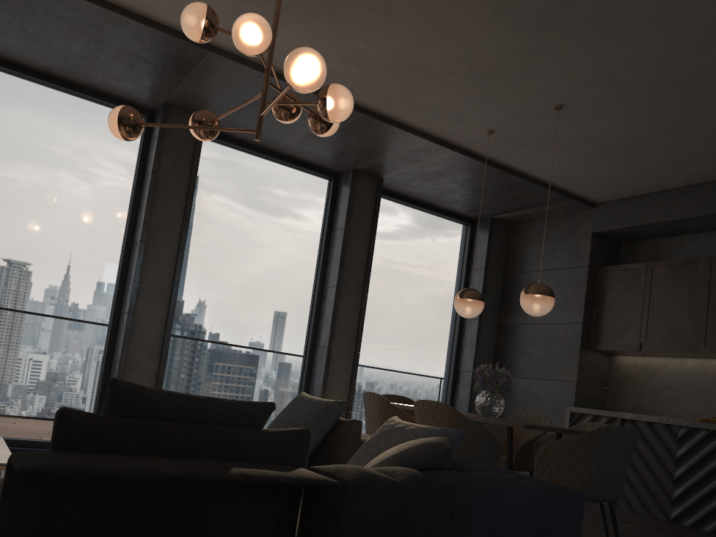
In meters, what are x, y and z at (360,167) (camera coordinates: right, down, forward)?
(0.03, -0.99, 6.53)

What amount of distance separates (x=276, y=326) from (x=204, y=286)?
815mm

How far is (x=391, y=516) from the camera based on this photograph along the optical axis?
6.31ft

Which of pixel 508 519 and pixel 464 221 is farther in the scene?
pixel 464 221

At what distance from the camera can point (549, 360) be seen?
6799 mm

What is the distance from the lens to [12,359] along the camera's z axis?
5.06m

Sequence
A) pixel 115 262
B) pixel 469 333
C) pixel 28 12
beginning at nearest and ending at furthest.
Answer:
pixel 28 12 < pixel 115 262 < pixel 469 333

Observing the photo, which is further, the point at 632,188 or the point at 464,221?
the point at 464,221

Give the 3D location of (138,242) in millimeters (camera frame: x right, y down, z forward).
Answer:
(-1828, -213, 5426)

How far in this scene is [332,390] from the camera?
6.29 metres

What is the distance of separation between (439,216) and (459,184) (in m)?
0.96

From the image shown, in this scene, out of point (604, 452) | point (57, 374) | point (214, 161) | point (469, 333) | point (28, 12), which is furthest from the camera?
point (469, 333)

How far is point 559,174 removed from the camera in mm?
6108

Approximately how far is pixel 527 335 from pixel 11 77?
546 centimetres

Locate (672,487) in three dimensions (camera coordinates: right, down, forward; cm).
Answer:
(264, 184, 530)

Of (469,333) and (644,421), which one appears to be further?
(469,333)

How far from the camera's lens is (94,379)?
537 centimetres

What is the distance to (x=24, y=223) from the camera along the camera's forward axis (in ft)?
17.1

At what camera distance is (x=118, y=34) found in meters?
4.57

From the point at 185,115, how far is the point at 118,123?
7.40 ft

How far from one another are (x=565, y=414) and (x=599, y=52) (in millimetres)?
3610

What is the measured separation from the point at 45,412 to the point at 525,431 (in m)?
3.93

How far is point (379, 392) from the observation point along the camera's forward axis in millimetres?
6907
